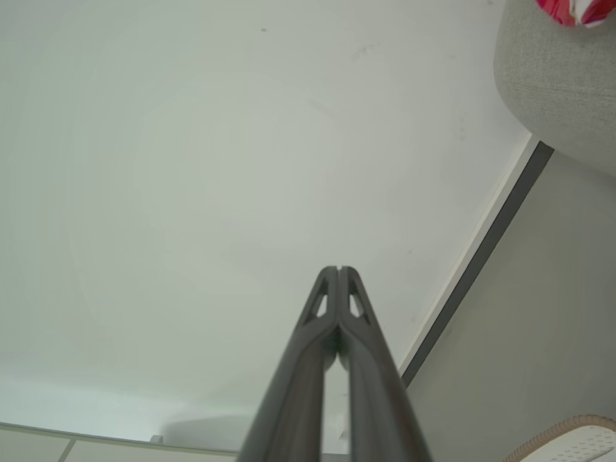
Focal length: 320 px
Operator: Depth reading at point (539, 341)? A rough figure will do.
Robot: ~52 centimeters.
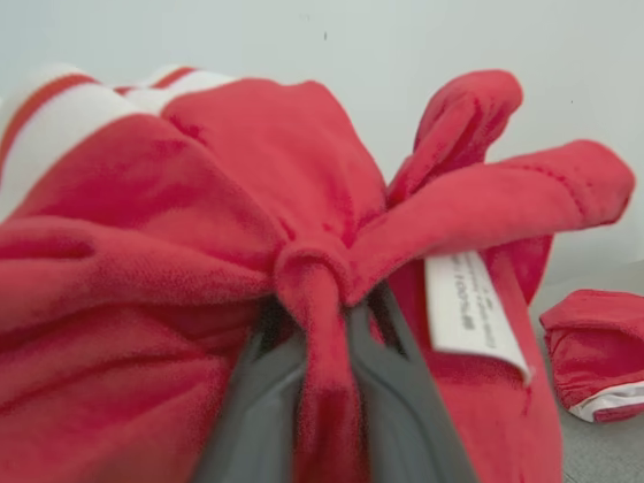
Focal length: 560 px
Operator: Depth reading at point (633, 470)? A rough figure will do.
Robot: ~47 centimeters.
